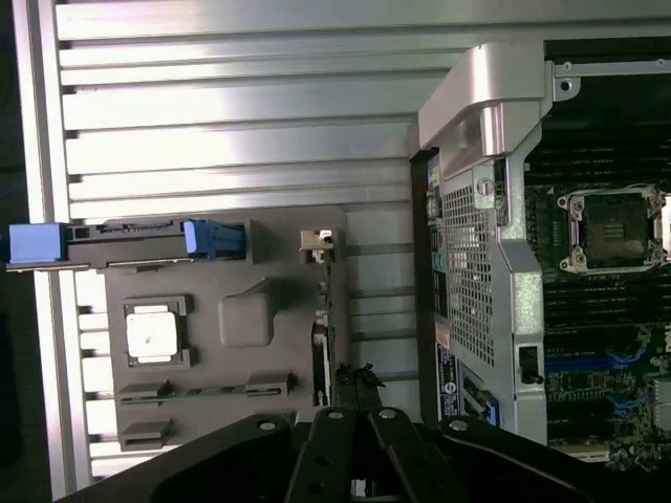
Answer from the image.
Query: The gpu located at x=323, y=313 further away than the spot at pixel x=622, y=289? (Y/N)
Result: N
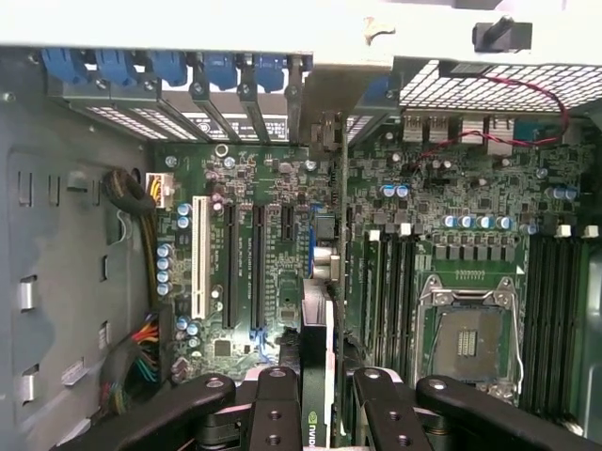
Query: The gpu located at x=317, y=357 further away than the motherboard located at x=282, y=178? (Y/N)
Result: N
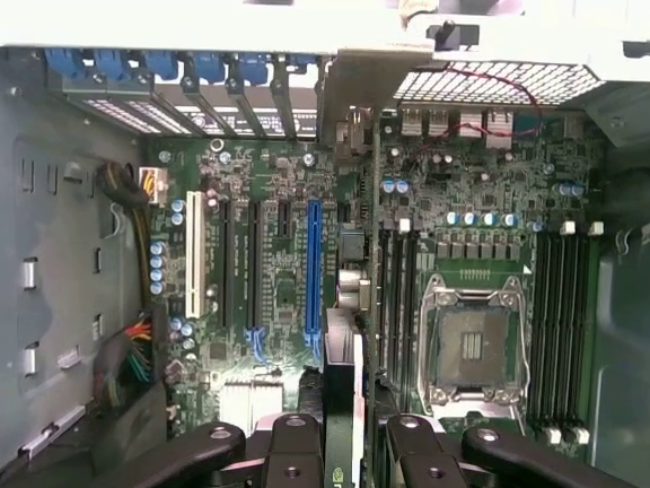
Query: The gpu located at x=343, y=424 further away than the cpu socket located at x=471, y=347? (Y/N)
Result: N
